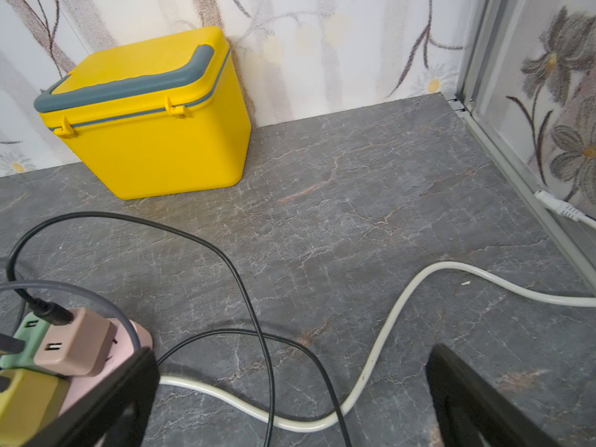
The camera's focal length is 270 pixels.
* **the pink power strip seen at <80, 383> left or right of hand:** left
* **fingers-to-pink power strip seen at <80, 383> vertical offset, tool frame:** down 13.7 cm
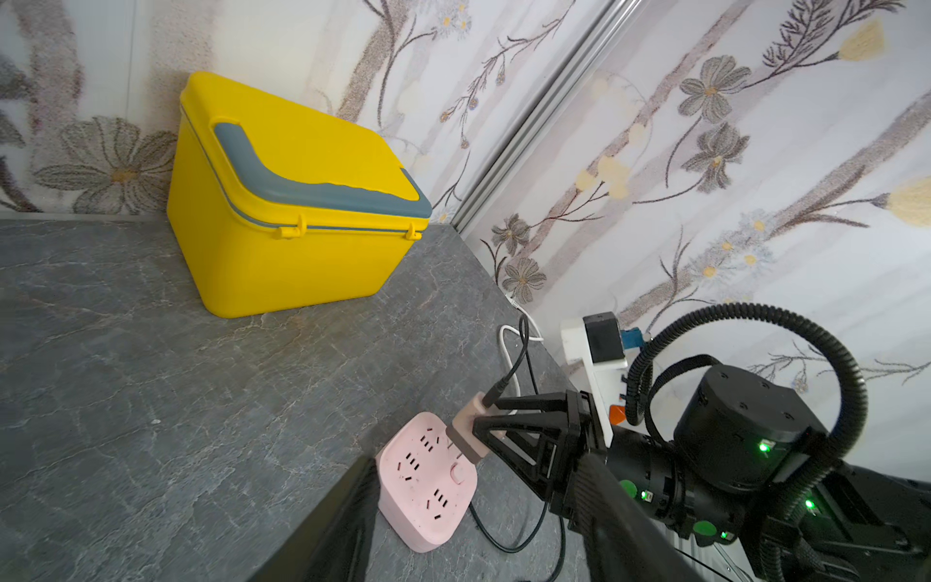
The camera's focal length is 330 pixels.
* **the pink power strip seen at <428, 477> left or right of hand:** left
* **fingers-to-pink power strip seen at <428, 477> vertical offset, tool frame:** down 21.4 cm
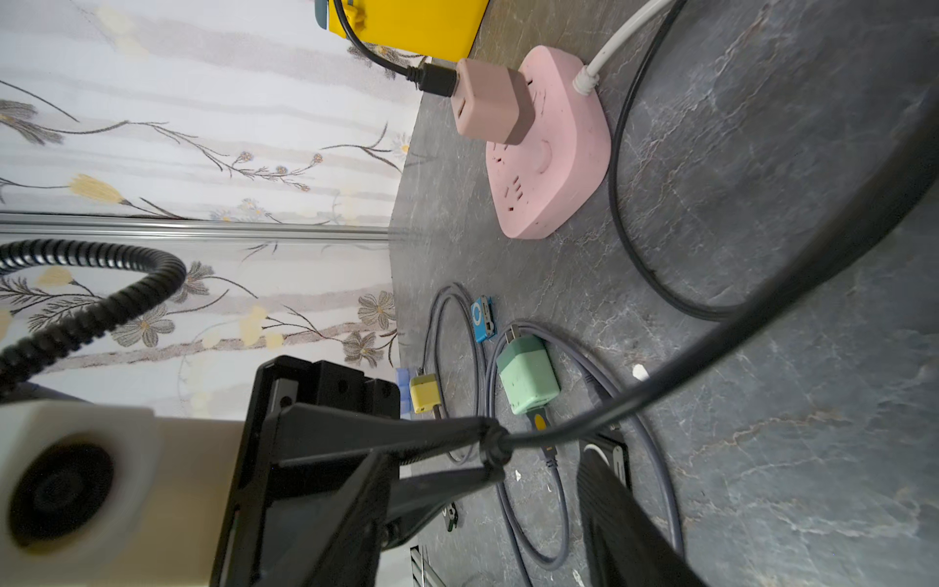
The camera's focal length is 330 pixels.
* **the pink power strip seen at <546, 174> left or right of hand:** right
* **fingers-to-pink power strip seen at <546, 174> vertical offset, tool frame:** up 5.4 cm
